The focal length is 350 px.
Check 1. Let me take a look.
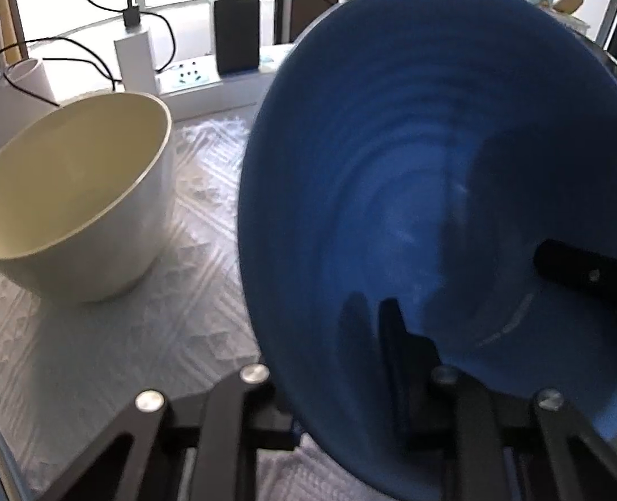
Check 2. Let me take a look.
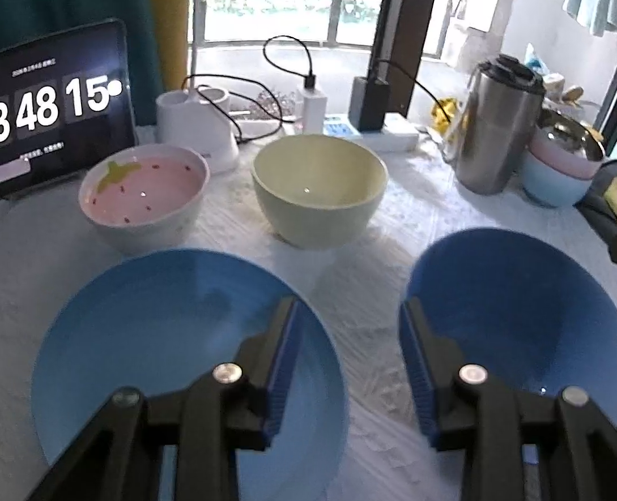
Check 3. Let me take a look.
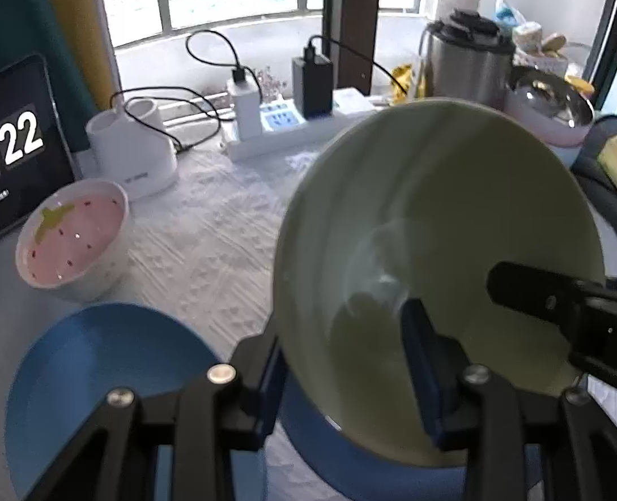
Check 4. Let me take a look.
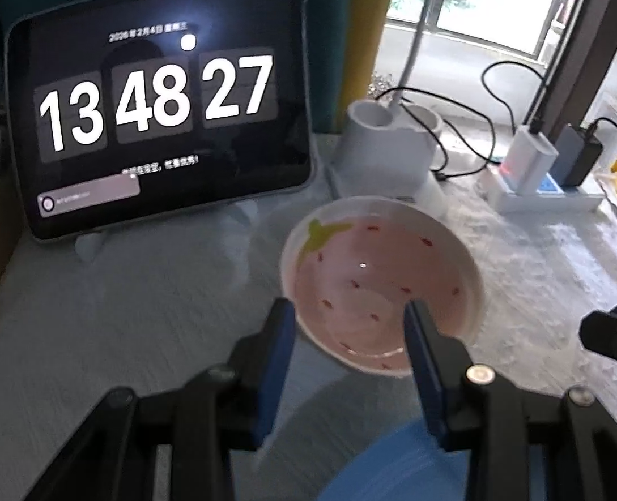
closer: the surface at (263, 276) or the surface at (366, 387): The surface at (366, 387).
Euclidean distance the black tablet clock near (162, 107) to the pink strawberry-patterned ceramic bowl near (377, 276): 8 inches.
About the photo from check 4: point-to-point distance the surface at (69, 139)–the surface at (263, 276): 7 inches.
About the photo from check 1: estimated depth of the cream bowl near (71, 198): 7 inches.
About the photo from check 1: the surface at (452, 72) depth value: 5 inches.
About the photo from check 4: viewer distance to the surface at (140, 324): 8 inches.
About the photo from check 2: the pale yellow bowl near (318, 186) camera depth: 14 inches.
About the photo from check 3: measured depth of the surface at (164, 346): 8 inches.
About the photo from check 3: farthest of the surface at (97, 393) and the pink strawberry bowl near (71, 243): The pink strawberry bowl near (71, 243).
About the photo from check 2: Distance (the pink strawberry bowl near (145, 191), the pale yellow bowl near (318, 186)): 7 inches.
